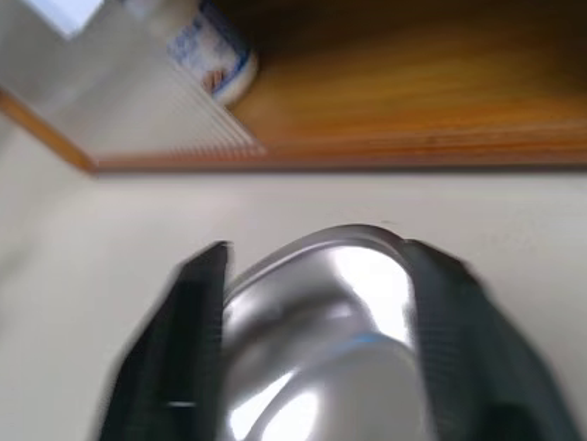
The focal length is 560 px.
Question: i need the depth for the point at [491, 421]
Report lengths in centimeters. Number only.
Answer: 7.4

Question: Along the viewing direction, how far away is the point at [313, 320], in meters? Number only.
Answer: 0.185

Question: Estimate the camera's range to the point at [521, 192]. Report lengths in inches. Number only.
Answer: 8.3

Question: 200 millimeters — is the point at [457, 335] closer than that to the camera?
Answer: yes

